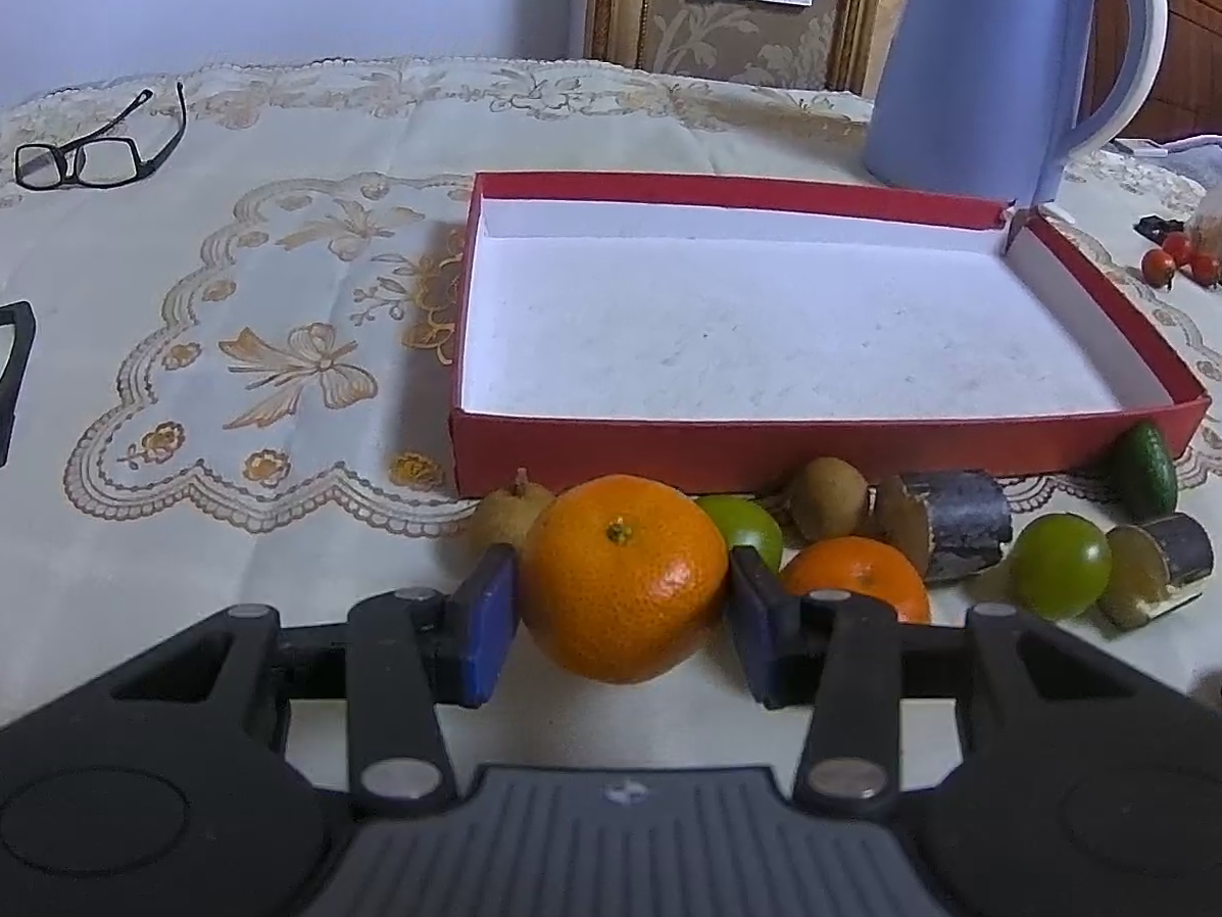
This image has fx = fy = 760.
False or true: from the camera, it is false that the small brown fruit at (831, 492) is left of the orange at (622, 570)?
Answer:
true
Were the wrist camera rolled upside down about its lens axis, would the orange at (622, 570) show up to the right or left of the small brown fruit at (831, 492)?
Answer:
right
